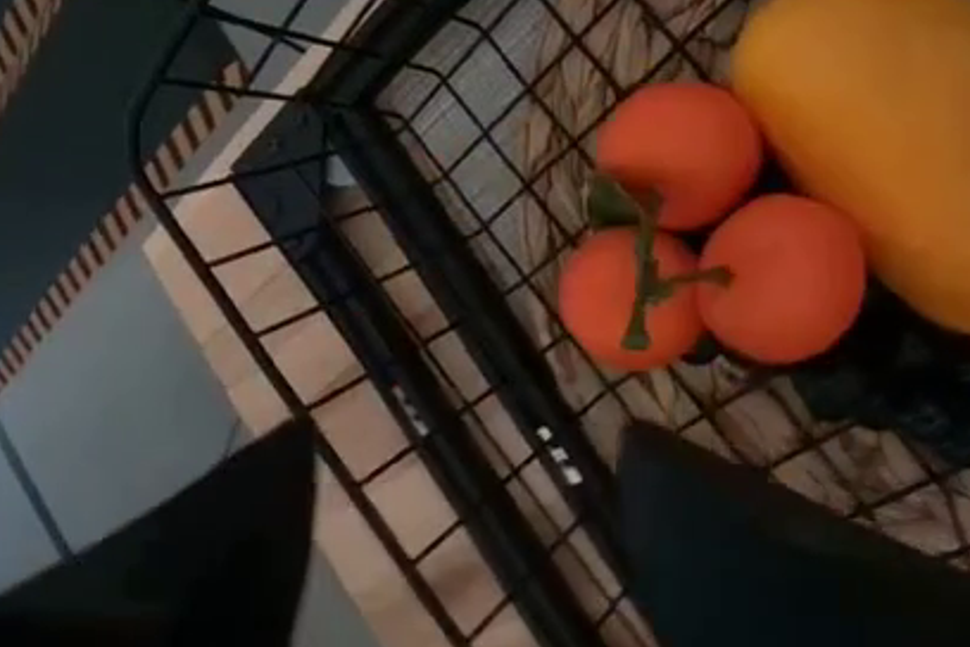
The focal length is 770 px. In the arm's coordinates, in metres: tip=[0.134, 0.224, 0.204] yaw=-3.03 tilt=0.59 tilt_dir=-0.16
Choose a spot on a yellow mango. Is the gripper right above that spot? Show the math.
Yellow mango: at (942, 143)
Spot straight below the gripper: (699, 318)
Gap right in the picture ~ 0.053 m
Gap up in the picture ~ 0.047 m
Picture right, in the arm's axes = (cos(yaw), sin(yaw)) = (cos(-3.03), sin(-3.03)) = (-0.994, -0.111)
Picture up, in the arm's axes = (-sin(yaw), cos(yaw)) = (0.111, -0.994)
Move = gap right * picture right + gap up * picture up = 0.053 * (-0.994, -0.111) + 0.047 * (0.111, -0.994) = (-0.047, -0.053) m
Target = tip + move = (0.134, 0.224) + (-0.047, -0.053) = (0.087, 0.171) m
Length of the move = sqrt((-0.047)**2 + (-0.053)**2) = 0.071 m
Lined up (within 0.02 m)? 0.071 >= 0.02, so no
